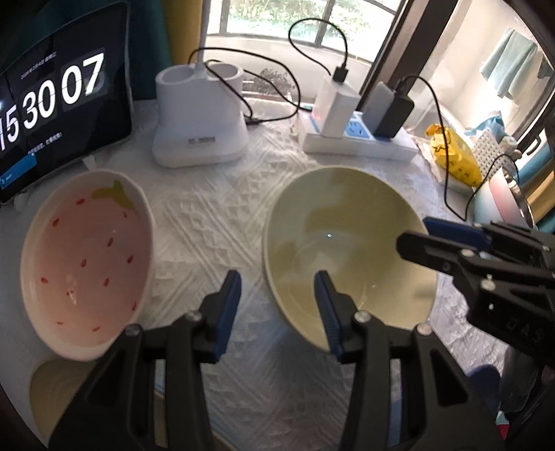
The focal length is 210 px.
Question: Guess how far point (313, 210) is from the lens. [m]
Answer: About 0.148 m from the camera.

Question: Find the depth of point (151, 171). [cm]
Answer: 17.7 cm from the camera.

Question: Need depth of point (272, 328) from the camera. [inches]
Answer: Around 5.5 in.

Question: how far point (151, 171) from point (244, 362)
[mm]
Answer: That's roughly 186 mm.

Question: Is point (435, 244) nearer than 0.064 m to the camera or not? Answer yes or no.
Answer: No

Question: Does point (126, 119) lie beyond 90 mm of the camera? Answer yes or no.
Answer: Yes

